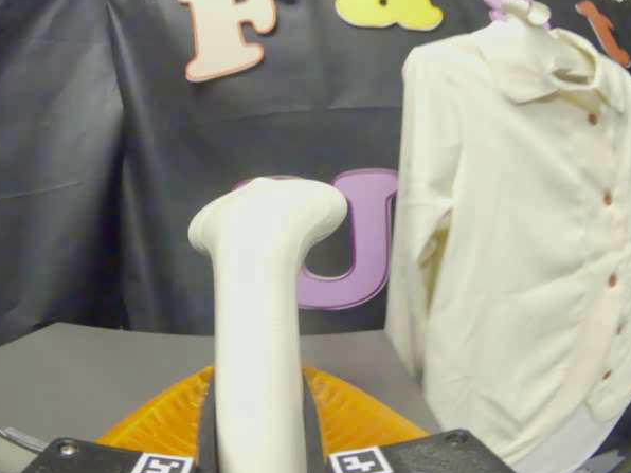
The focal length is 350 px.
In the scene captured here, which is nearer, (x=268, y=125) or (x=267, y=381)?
(x=267, y=381)

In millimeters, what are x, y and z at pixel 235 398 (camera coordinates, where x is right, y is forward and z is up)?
(-25, 106, -65)

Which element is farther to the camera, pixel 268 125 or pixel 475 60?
pixel 268 125

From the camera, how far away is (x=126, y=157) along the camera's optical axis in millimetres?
605

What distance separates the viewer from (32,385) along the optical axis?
0.223m

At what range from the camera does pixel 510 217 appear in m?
0.286

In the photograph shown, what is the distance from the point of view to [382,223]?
63.7 centimetres

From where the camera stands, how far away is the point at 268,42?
2.029ft

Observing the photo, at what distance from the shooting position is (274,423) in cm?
10.1

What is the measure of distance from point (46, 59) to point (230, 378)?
74.3 centimetres

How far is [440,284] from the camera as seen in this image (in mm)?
291

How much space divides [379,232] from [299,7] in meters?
0.586

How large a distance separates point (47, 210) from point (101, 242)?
0.131m

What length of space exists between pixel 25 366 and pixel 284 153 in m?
0.583

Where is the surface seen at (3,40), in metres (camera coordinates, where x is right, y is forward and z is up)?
(-0.555, 0.331, 0.417)

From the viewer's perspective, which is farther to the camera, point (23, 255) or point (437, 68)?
point (23, 255)

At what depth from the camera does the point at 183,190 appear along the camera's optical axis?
25.60 inches

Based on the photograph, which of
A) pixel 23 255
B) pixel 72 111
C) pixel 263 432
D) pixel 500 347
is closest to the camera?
pixel 263 432

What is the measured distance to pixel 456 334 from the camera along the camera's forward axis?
28.4 centimetres

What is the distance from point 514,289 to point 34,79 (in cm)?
81.7

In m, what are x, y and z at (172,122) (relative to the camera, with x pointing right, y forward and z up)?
(-0.291, 0.636, 0.272)

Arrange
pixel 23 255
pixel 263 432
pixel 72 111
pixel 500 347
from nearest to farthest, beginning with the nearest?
pixel 263 432, pixel 500 347, pixel 23 255, pixel 72 111

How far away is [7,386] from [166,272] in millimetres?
451
